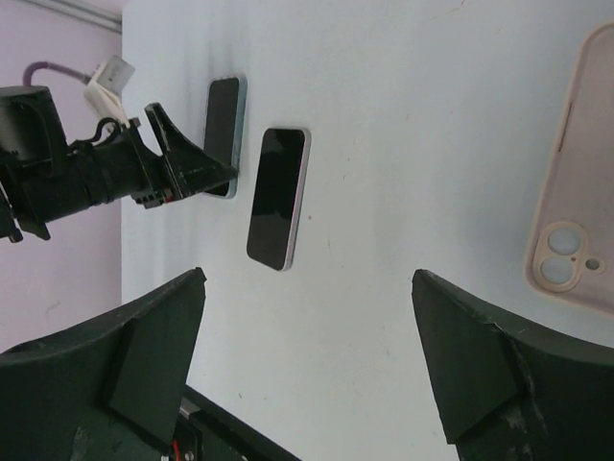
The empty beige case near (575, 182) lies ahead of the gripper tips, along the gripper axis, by 7.1 cm.
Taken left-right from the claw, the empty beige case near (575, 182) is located 14.8 cm right.
